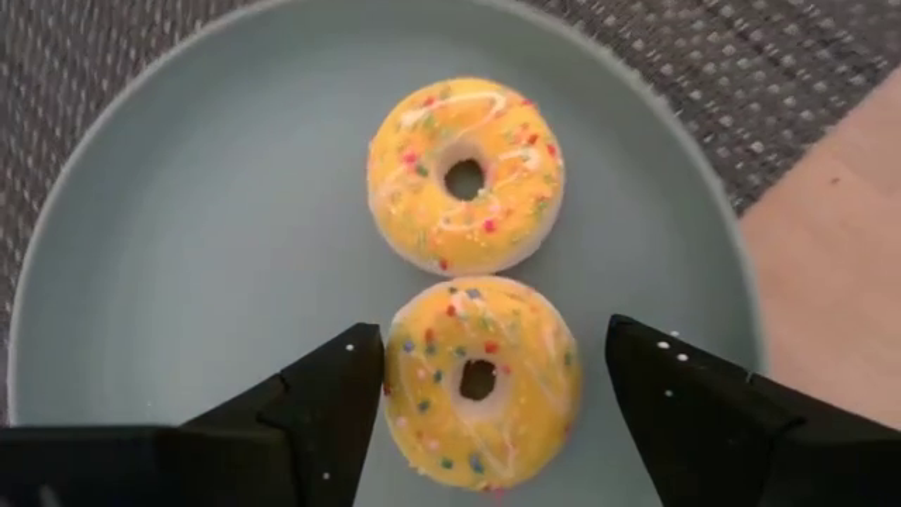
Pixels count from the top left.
Relative to the jaws and in their own frame, the teal plate located at (183, 282) is 9 centimetres to the left, 0 centimetres up and 2 centimetres forward.
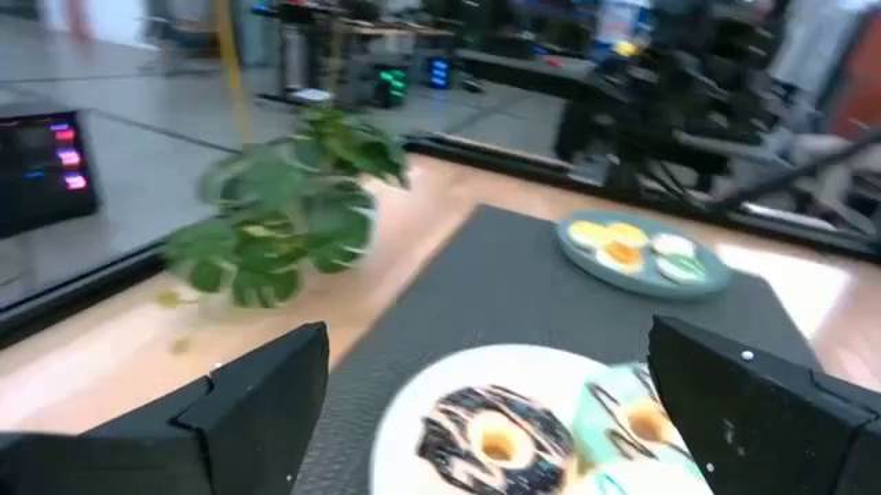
Relative to the jaws and in their own frame, the chocolate donut located at (492, 433) is 1 centimetre to the right, 11 centimetres down and 9 centimetres forward.
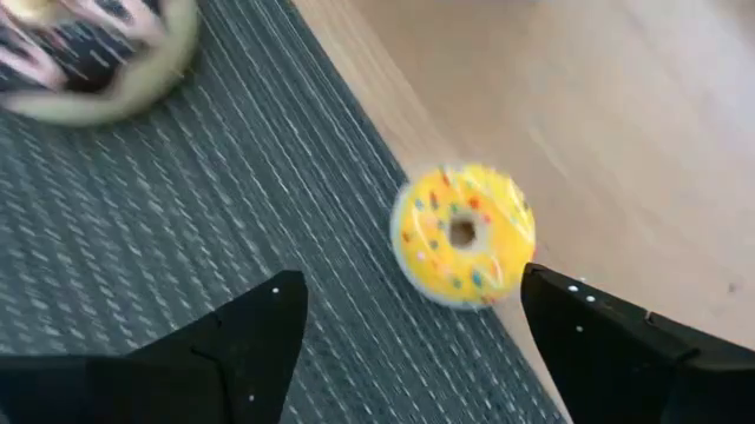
Relative to the jaws and in their own frame, the yellow sprinkled donut located at (463, 233) is 2 centimetres to the right, 1 centimetre up and 2 centimetres forward.
